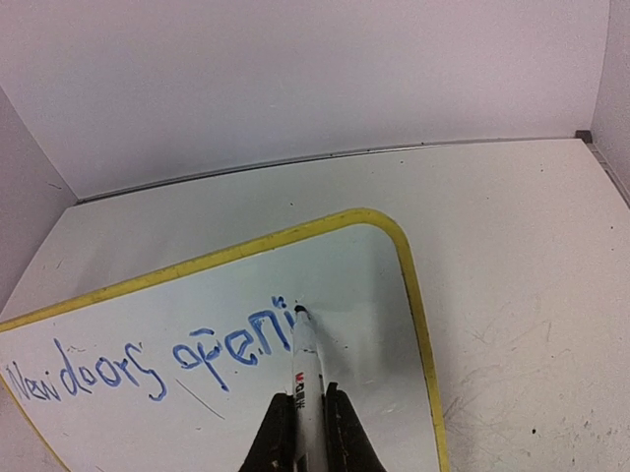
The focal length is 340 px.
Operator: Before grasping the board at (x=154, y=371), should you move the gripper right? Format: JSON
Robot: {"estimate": false}
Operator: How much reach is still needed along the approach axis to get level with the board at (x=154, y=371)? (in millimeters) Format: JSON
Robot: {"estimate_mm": 48}
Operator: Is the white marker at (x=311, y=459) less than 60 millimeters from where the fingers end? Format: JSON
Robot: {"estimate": true}
